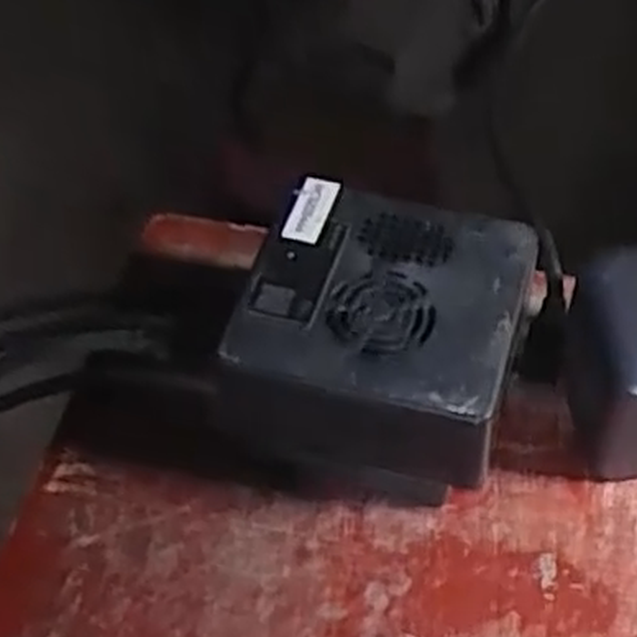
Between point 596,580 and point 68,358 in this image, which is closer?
point 596,580

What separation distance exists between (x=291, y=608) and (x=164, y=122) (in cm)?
161.5

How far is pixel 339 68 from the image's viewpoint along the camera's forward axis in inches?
62.18

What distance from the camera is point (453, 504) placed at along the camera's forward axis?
297mm

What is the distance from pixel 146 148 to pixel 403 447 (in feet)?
5.378

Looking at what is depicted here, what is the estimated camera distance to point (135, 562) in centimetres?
29.1

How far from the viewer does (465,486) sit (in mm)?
298

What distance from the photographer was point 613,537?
287 millimetres

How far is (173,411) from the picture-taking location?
318 mm

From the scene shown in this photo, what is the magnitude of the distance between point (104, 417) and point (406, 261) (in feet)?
0.349

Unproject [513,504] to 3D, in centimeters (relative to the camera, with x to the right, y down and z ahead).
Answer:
(5.8, 5.5, 29.7)

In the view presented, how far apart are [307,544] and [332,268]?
0.260ft

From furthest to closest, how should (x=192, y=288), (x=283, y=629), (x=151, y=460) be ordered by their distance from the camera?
1. (x=192, y=288)
2. (x=151, y=460)
3. (x=283, y=629)

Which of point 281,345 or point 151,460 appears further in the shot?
point 151,460

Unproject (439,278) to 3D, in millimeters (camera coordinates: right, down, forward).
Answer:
(34, -11, 288)

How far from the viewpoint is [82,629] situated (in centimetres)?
27.7

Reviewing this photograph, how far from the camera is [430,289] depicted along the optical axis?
285 millimetres

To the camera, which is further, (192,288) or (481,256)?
(192,288)

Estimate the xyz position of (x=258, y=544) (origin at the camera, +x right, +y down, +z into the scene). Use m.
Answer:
(-0.017, 0.065, 0.293)

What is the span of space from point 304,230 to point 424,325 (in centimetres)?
4.7

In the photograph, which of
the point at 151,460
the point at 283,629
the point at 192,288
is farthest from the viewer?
the point at 192,288

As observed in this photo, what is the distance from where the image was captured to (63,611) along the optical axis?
28.1 cm

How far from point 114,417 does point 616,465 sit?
154mm
